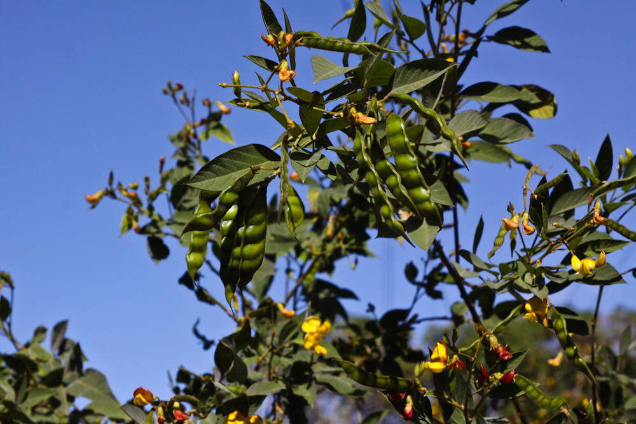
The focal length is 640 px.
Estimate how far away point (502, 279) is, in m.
0.455
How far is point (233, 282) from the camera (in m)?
0.371
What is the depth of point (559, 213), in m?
0.470
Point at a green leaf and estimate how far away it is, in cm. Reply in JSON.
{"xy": [235, 167], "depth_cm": 37.7}
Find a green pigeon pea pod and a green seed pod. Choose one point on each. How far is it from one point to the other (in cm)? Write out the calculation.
Green pigeon pea pod: at (247, 240), depth ~ 36.4 cm
Green seed pod: at (378, 187), depth ~ 35.3 cm
Difference across the image ~ 7.9 cm
Depth difference = 36.4 - 35.3 = 1.1 cm
Total distance = sqrt(difference across the image**2 + depth difference**2) = sqrt(7.9**2 + 1.1**2) = 8.0 cm
